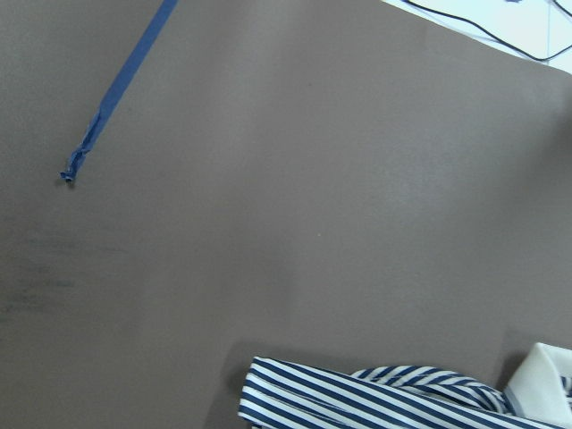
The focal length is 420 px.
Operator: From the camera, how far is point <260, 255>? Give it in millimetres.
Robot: 260
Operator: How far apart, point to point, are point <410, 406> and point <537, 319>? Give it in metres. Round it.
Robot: 0.12
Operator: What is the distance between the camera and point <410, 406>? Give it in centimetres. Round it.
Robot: 23
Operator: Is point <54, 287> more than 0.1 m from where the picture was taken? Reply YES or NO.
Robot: YES.
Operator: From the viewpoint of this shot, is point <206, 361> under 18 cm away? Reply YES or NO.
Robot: NO.
